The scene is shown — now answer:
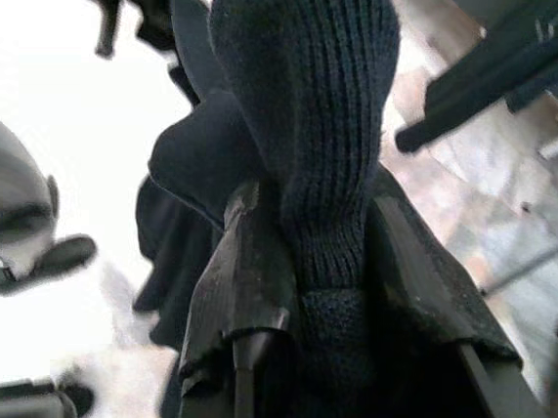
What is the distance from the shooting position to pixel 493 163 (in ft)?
3.801

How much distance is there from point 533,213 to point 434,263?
127.8 cm

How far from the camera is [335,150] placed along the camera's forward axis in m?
0.059

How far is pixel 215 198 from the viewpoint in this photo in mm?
115

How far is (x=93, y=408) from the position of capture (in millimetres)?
675

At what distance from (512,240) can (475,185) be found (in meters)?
0.175

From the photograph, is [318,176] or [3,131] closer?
[318,176]

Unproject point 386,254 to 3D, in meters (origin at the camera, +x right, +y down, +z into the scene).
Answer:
(0.016, 0.007, 0.062)

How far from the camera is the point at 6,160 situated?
1.057 ft

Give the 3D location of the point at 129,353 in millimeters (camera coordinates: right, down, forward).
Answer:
(-276, 266, 726)

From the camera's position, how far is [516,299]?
1014 mm

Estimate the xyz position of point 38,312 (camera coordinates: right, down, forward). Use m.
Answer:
(-0.424, 0.182, 0.688)

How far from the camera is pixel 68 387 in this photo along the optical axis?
2.124 feet

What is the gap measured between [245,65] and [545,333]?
119.7 cm

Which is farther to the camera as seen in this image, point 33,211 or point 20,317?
point 20,317

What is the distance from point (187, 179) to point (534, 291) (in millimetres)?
1170

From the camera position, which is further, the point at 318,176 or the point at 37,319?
the point at 37,319

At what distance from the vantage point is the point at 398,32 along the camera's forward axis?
0.199 ft

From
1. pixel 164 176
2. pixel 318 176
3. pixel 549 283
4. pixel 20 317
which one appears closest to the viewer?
pixel 318 176

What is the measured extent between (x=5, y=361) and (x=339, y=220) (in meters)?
0.785

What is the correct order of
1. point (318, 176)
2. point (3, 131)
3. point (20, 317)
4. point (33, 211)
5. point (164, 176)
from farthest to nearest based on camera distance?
point (20, 317) → point (33, 211) → point (3, 131) → point (164, 176) → point (318, 176)

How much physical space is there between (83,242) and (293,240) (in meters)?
0.762

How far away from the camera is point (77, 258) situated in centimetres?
71.2
